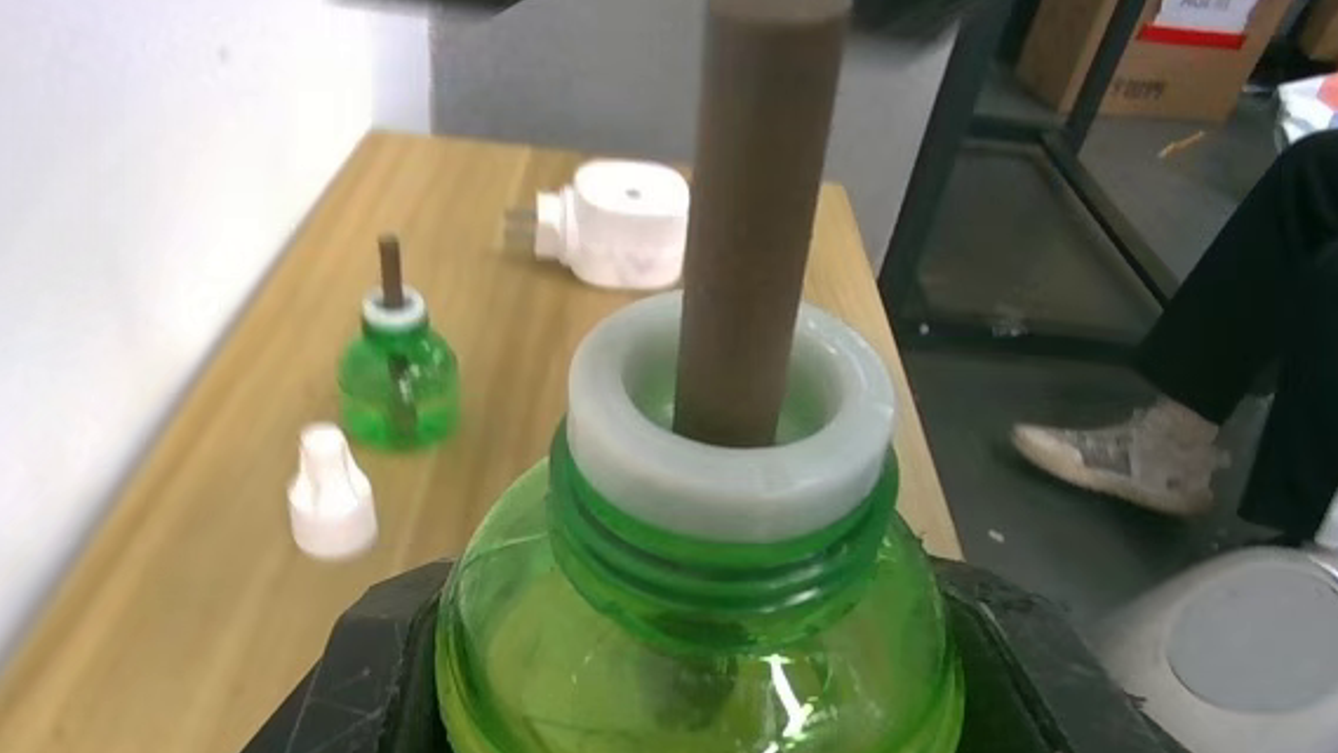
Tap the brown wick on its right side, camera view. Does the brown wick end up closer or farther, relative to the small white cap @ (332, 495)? closer
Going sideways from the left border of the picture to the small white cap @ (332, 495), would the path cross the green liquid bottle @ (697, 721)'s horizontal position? no
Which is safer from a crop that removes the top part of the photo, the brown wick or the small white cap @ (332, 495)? the small white cap
